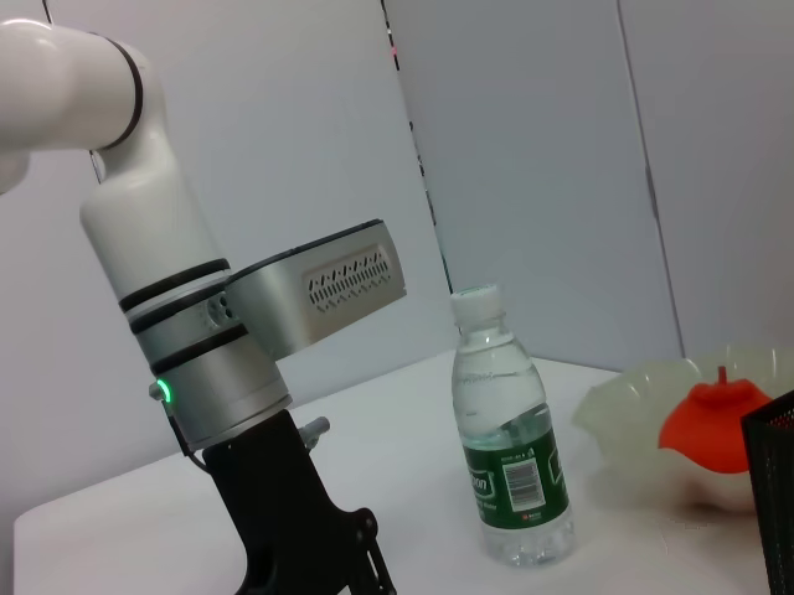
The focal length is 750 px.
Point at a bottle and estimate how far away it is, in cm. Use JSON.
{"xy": [508, 454], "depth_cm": 46.3}
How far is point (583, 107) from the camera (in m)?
0.73
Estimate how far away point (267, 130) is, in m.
0.94
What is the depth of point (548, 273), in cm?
85.8
